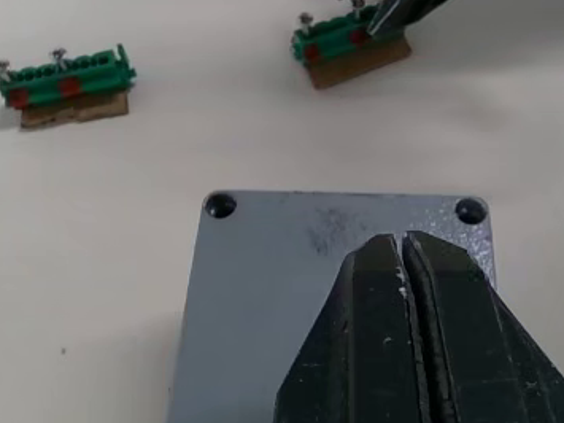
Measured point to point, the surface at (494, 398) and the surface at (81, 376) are 15.9 centimeters apart.
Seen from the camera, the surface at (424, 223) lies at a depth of 14.3 centimeters.
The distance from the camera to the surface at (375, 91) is 24.2 centimeters.
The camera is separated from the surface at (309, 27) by 24.5 centimeters.
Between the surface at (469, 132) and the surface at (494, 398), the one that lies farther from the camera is the surface at (469, 132).
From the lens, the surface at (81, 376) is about 19.3 centimeters away.
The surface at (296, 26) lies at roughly 26.4 centimeters from the camera.
